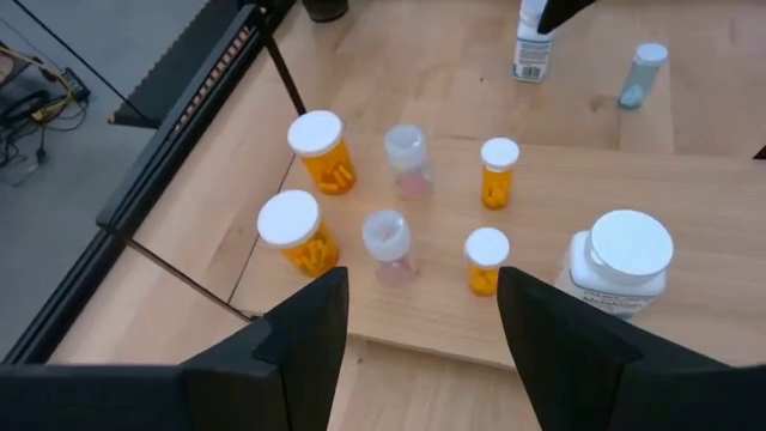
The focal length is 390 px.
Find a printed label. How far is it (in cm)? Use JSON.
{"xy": [533, 52], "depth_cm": 41.7}
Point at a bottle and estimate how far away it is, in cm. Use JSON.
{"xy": [618, 256], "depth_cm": 20.0}
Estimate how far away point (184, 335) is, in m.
0.363
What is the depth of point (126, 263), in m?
0.420
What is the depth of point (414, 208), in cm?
33.7
